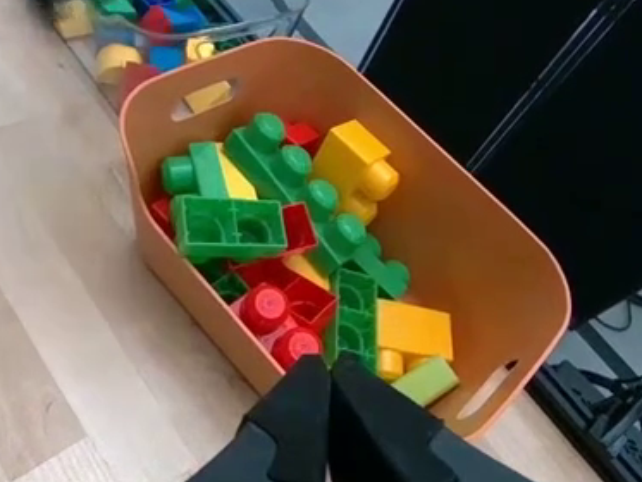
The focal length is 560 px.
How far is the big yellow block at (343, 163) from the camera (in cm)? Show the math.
Real size: about 5.9 cm
Edge pixels: (322, 145), (384, 197)
Size in the image = sqrt((384 - 322)^2 + (197 - 145)^2) = 81 px
Depth = focal length * real size / size in the image = 560 * 5.9 / 81 = 40.8 cm
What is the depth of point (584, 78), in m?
1.223
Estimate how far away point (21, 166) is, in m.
0.423
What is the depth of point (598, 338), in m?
1.670
